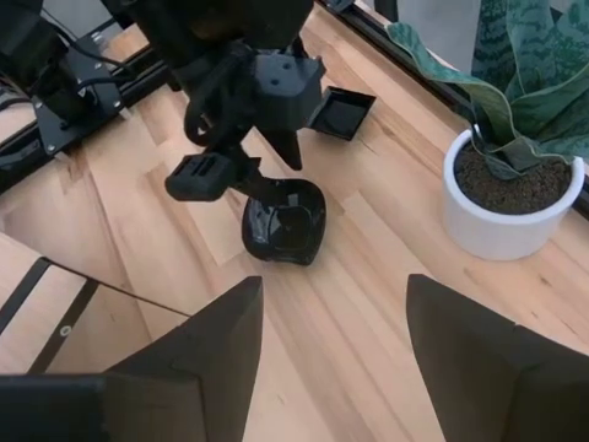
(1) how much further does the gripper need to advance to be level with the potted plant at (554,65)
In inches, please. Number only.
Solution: 5.9
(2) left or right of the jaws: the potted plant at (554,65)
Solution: right
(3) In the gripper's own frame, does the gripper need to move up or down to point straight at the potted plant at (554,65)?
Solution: up
